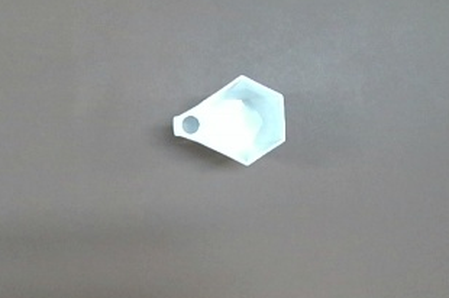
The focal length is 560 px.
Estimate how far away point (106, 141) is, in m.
0.641
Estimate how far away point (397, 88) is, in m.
0.630
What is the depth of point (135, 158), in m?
0.643
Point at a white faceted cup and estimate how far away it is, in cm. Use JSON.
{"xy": [236, 123], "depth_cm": 61.6}
